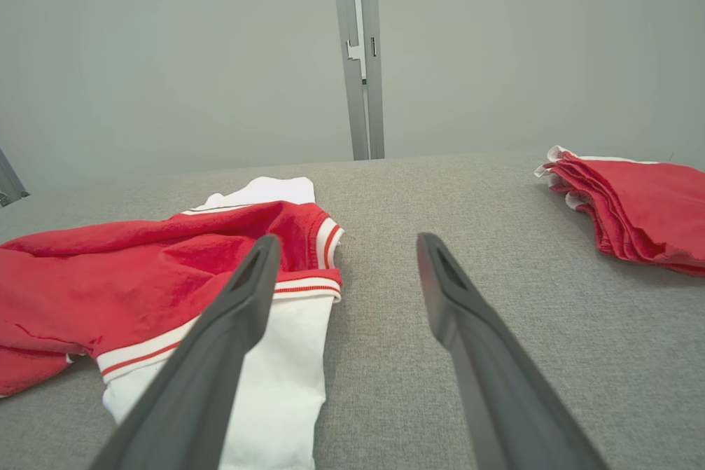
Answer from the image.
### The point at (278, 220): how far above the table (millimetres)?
59 mm

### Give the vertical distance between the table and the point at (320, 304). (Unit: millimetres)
45 mm

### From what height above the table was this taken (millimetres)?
208 mm

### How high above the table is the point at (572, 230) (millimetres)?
0 mm

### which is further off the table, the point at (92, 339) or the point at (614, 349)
the point at (92, 339)

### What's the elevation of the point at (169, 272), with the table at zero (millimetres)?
50 mm

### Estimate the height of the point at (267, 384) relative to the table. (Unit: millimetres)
19 mm

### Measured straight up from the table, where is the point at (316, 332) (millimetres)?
37 mm

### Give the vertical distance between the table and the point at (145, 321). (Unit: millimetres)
38 mm

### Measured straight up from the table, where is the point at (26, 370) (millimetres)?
19 mm

